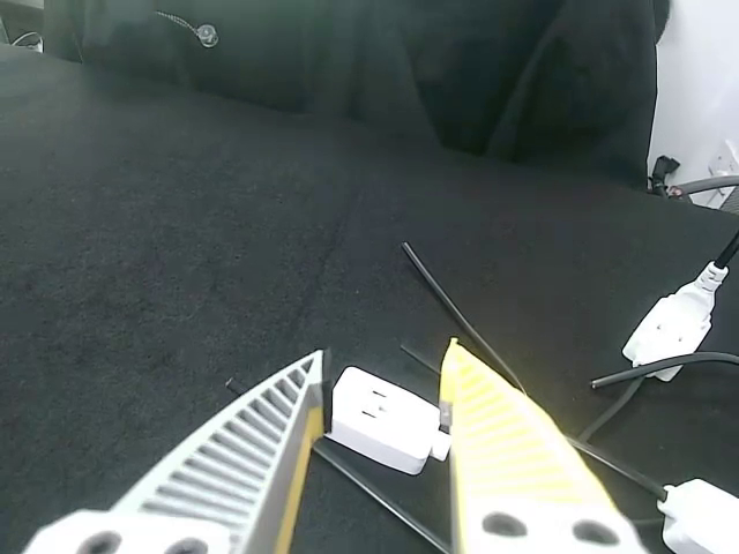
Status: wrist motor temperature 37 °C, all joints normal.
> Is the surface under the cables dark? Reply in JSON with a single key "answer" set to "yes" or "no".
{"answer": "yes"}
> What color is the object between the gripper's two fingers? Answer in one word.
White
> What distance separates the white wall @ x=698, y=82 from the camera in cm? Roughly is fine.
The picture puts the white wall @ x=698, y=82 at a depth of 136 centimetres.
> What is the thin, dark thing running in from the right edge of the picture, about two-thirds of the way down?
It is a dark cable with a loose end.
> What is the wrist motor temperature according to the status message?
It is 37 °C.
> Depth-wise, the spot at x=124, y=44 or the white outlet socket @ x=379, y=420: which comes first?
Looking at the spot at x=124, y=44 and the white outlet socket @ x=379, y=420, what sits nearer the lens is the white outlet socket @ x=379, y=420.
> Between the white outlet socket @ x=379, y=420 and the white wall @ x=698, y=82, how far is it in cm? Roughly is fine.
The estimated distance from the white outlet socket @ x=379, y=420 to the white wall @ x=698, y=82 is 154 centimetres.
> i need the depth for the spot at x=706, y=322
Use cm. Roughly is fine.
Along the camera's viewing axis, the spot at x=706, y=322 is 29 centimetres out.
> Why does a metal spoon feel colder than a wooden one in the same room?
Metal conducts heat away from your hand faster than wood does.
